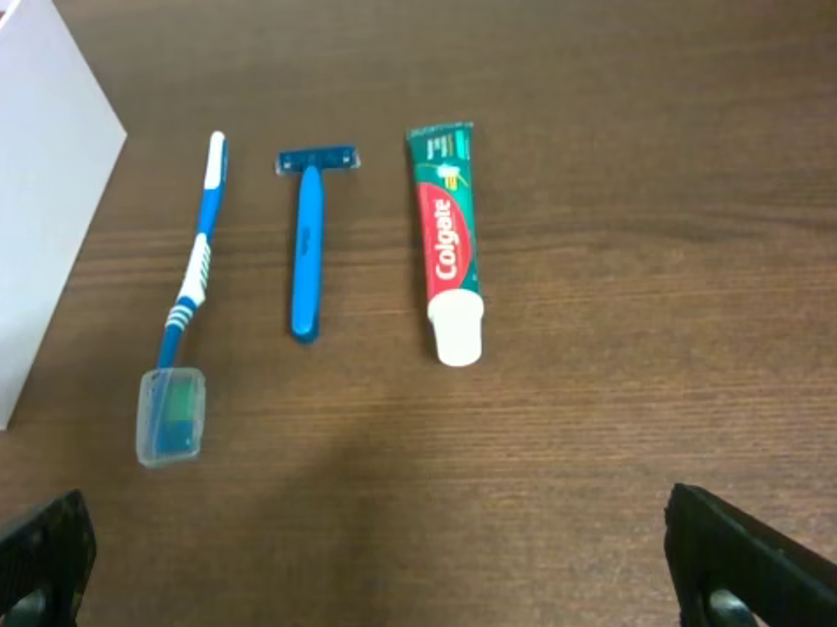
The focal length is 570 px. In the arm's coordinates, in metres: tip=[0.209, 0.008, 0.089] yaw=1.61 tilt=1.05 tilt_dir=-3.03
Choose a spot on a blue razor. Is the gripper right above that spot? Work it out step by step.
Blue razor: pixel (305, 160)
Going straight down, the gripper lands at: (404, 613)
Offset right in the image ≈ -0.045 m
Offset up in the image ≈ 0.213 m
Image right, in the arm's axes = (cos(yaw), sin(yaw)) = (cos(1.61), sin(1.61)) = (-0.039, 0.999)
Image up, in the arm's axes = (-sin(yaw), cos(yaw)) = (-0.999, -0.039)
Move = offset right · image right + offset up · image up = -0.045 · (-0.039, 0.999) + 0.213 · (-0.999, -0.039) = (-0.211, -0.053) m
Target = tip + move = (0.209, 0.008) + (-0.211, -0.053) = (-0.002, -0.045) m
Distance to move = √((-0.211)² + (-0.053)²) = 0.218 m
Lined up (within 0.02 m)? 0.218 ≥ 0.02, so no
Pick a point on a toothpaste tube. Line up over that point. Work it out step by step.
Toothpaste tube: pixel (436, 142)
Going straight down, the gripper lands at: (404, 613)
Offset right in the image ≈ 0.024 m
Offset up in the image ≈ 0.208 m
Image right, in the arm's axes = (cos(yaw), sin(yaw)) = (cos(1.61), sin(1.61)) = (-0.039, 0.999)
Image up, in the arm's axes = (-sin(yaw), cos(yaw)) = (-0.999, -0.039)
Move = offset right · image right + offset up · image up = 0.024 · (-0.039, 0.999) + 0.208 · (-0.999, -0.039) = (-0.209, 0.016) m
Target = tip + move = (0.209, 0.008) + (-0.209, 0.016) = (0.000, 0.024) m
Distance to move = √((-0.209)² + 0.016²) = 0.210 m
Lined up before moving (within 0.02 m)? 0.210 ≥ 0.02, so no
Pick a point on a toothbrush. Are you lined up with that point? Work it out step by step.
Toothbrush: pixel (191, 291)
Going straight down, the gripper lands at: (404, 613)
Offset right in the image ≈ -0.088 m
Offset up in the image ≈ 0.126 m
Image right, in the arm's axes = (cos(yaw), sin(yaw)) = (cos(1.61), sin(1.61)) = (-0.039, 0.999)
Image up, in the arm's axes = (-sin(yaw), cos(yaw)) = (-0.999, -0.039)
Move = offset right · image right + offset up · image up = -0.088 · (-0.039, 0.999) + 0.126 · (-0.999, -0.039) = (-0.122, -0.093) m
Target = tip + move = (0.209, 0.008) + (-0.122, -0.093) = (0.087, -0.085) m
Distance to move = √((-0.122)² + (-0.093)²) = 0.153 m
Lined up (within 0.02 m)? 0.153 ≥ 0.02, so no
